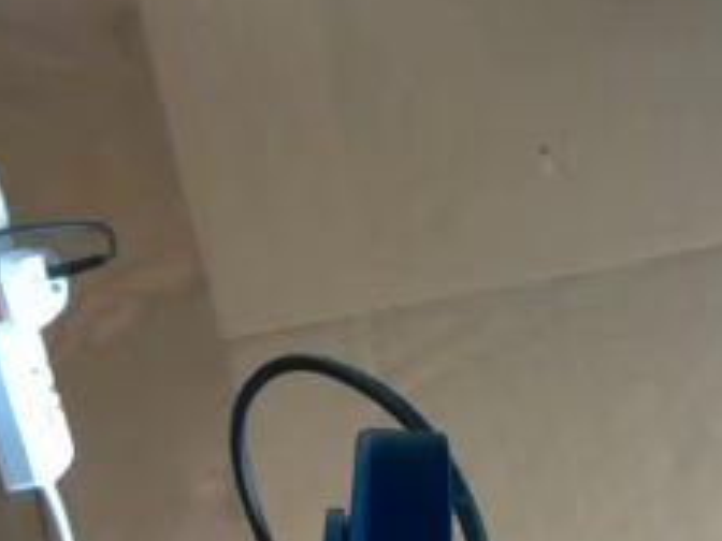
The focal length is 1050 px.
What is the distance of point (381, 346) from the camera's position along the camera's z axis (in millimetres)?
1026

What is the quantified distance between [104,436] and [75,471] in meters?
0.056

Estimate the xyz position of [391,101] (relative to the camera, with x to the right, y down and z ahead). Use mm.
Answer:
(29, -157, 986)

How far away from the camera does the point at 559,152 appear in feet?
3.137

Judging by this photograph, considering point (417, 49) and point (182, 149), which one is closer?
point (417, 49)

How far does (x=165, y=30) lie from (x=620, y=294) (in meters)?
0.502

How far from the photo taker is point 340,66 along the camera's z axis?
99.3cm

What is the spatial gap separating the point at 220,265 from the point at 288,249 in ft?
0.242

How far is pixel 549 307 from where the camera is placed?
981 millimetres

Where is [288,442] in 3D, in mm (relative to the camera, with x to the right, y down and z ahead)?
(-74, 178, 1077)

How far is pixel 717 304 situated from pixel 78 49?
1.984 ft

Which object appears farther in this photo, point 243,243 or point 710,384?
point 243,243

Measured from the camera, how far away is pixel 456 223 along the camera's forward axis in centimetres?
98.9

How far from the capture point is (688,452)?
0.973 m

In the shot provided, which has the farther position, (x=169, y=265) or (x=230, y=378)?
(x=230, y=378)

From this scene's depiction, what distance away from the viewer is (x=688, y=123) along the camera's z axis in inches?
36.47

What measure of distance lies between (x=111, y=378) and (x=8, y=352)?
0.183 metres

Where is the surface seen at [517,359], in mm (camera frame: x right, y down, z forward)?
(149, 85, 996)

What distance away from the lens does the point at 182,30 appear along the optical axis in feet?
3.371

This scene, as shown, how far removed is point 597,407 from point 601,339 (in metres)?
0.066

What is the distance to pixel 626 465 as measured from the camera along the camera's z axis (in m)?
0.988
